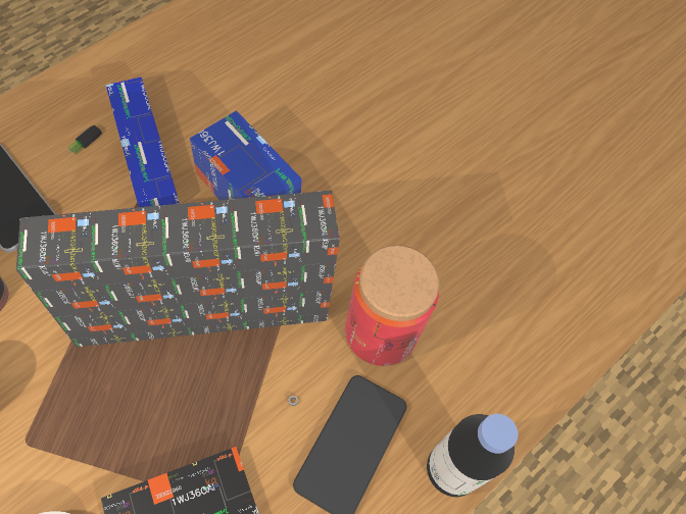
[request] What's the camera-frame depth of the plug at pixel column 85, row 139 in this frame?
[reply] 854 mm
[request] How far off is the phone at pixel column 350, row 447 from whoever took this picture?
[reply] 703 mm
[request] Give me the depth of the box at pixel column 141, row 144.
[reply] 824 mm
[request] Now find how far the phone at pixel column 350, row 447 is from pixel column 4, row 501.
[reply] 355 mm
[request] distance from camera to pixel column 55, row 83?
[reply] 907 mm
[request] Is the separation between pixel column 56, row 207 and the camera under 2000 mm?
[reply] yes
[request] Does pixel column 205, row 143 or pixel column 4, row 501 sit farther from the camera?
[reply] pixel column 205, row 143
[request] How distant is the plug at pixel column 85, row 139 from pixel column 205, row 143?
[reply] 187 mm
